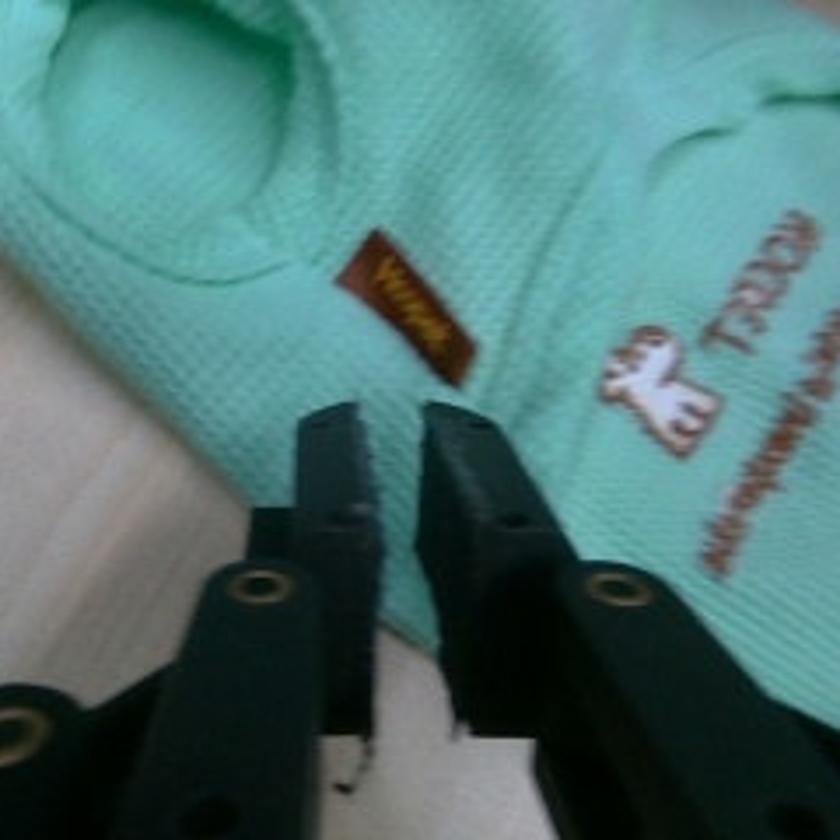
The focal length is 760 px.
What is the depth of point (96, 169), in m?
0.115
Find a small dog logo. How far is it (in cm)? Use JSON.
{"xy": [677, 411], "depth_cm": 12.7}
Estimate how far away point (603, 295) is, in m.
0.120
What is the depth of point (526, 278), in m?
0.114
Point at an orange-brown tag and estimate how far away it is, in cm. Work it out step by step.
Position in the image: (379, 274)
Opposite edges: (358, 257), (471, 362)
Apparent span = √((471 - 358)² + (362 - 257)²) = 154 px
Real span ≈ 2.4 cm
Distance = focal length × real span / apparent span = 760 × 2.4 / 154 = 11.8 cm
